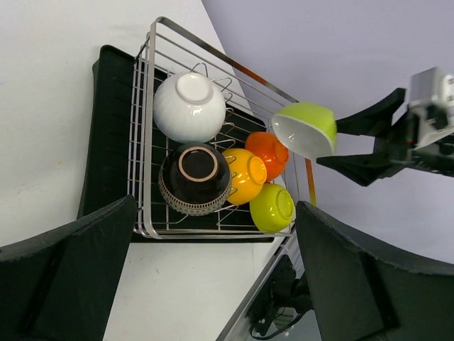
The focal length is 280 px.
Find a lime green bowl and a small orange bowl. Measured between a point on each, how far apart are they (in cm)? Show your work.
Lime green bowl: pixel (272, 209), depth ~ 54.5 cm
Small orange bowl: pixel (264, 145), depth ~ 58.5 cm
Difference in the image plane ~ 12.9 cm
Depth difference = 58.5 - 54.5 = 4.0 cm
Distance = sqrt(difference in the image plane**2 + depth difference**2) = sqrt(12.9**2 + 4.0**2) = 13.5 cm
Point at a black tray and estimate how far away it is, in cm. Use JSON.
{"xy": [106, 173], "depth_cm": 39.0}
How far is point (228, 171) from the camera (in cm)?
40.6
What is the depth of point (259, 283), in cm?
62.4
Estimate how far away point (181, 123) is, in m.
0.404
